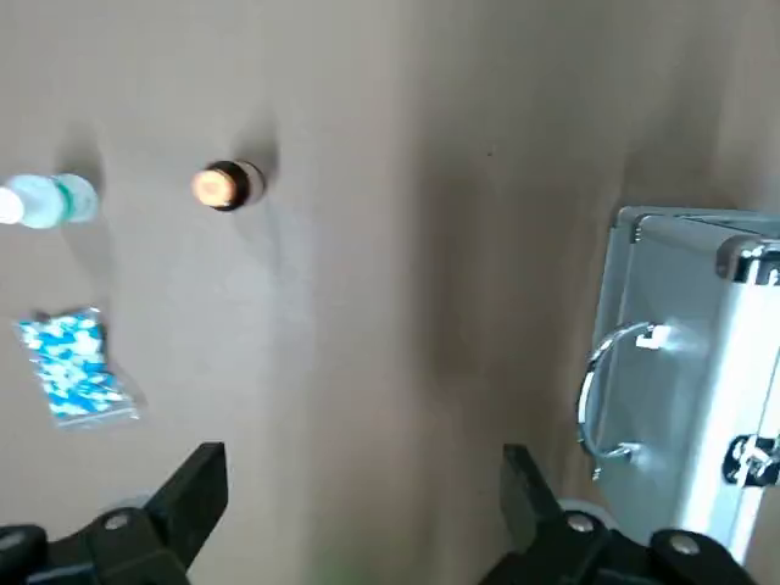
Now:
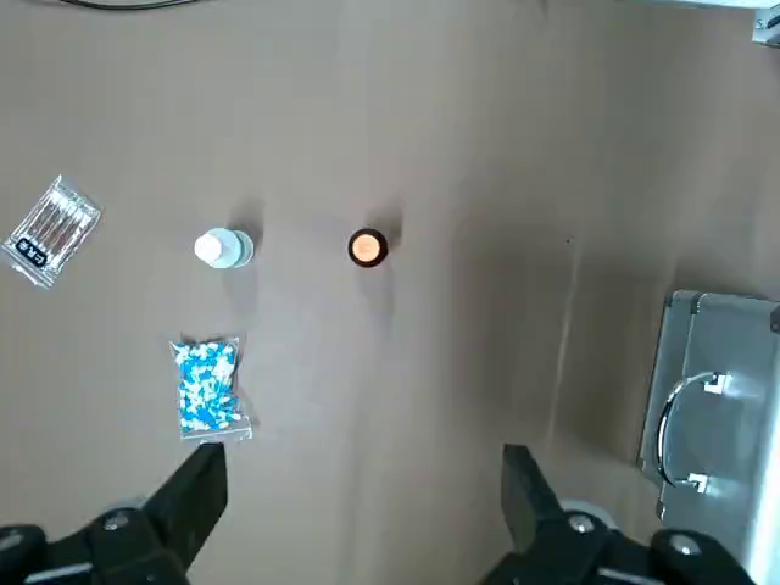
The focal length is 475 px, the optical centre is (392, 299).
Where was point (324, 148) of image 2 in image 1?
[161, 53]
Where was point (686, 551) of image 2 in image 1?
on the gripper
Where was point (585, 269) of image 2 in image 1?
[512, 190]
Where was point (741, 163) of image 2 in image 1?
[707, 35]
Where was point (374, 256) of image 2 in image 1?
[225, 198]
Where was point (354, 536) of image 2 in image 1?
[272, 507]
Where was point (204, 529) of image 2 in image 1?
on the gripper
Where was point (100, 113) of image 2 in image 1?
out of view
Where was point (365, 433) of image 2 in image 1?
[268, 400]
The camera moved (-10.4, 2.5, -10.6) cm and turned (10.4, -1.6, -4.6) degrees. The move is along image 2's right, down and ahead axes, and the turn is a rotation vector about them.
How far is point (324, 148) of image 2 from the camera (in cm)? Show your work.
Same point in image 1: (161, 53)
Lens distortion: small
Without the rotation = (161, 53) rotated by (-10.4, 1.6, 4.6) degrees = (209, 141)
Shift in x = 209 - 324 = -115 px
Pixels from centre = 209 - 392 = -183 px
Depth = (focal length * move right - pixels from centre * move ahead) / shift = (475 * (-10.4) - (-183) * (-10.6)) / (-115) = (-4940 - 1939.8) / (-115) = -6879.8 / (-115) = 59.8 cm
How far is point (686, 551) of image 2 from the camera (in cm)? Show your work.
Same point in image 1: it moves with the camera, so can't triangulate
Estimated depth ≈ 8.7 cm
